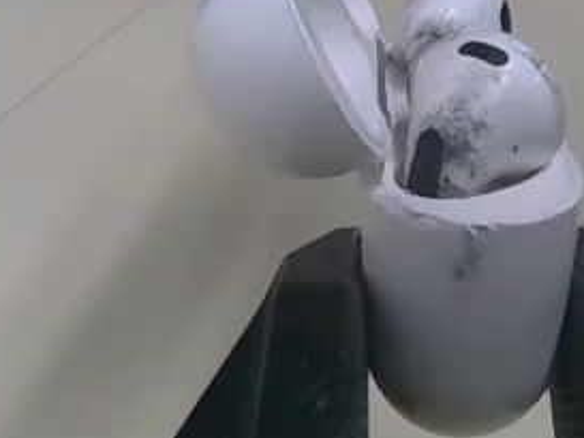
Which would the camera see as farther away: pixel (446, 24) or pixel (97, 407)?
The farther one is pixel (97, 407).
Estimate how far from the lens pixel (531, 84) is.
Somewhere near 0.069 m.
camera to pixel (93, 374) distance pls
About 0.247 m.
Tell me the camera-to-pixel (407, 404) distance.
Maybe 0.082 m.
